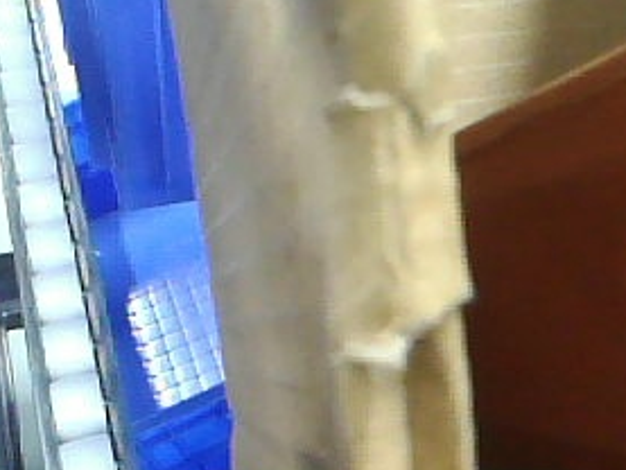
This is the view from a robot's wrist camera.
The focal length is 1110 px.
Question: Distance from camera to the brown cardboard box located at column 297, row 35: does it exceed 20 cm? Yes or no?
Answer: no

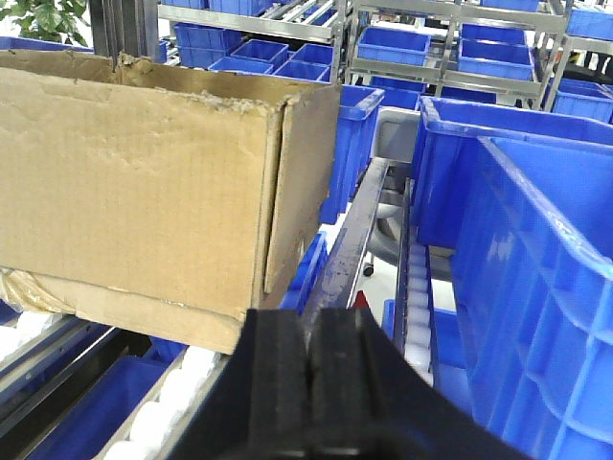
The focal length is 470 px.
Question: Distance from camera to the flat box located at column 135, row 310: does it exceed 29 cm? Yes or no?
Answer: yes

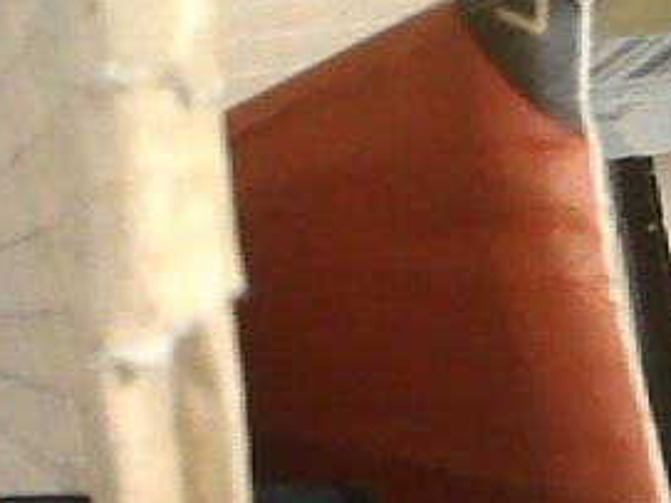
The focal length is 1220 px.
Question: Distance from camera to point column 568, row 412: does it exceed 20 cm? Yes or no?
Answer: no

